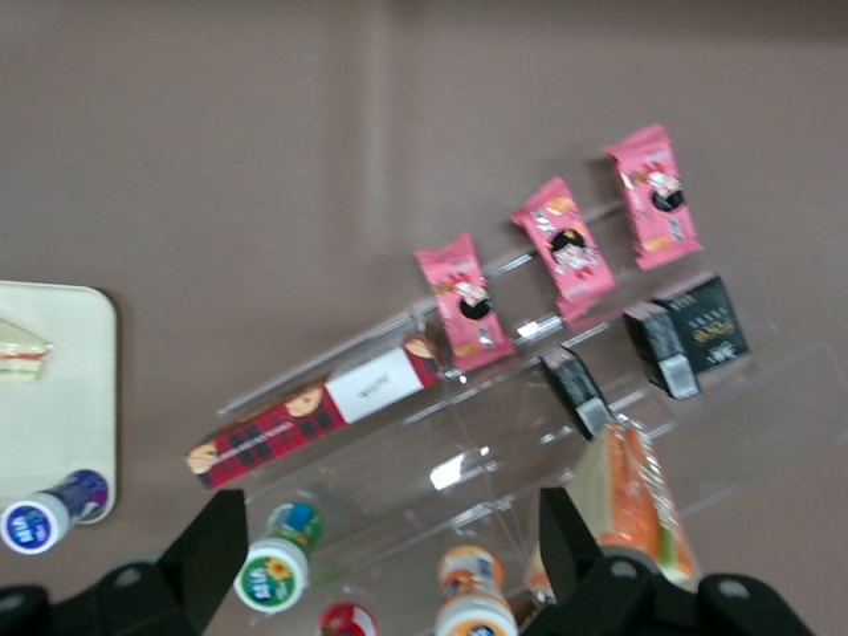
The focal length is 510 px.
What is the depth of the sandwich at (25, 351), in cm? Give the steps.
Real size ≈ 5.3 cm
Opposite edges: (25, 331), (25, 379)
Apparent size = 379 − 331 = 48 px
Distance = focal length × real size ÷ apparent size = 510 × 5.3 ÷ 48 = 56.3 cm
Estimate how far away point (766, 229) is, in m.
0.527
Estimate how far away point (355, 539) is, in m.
0.570
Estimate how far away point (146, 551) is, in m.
0.581
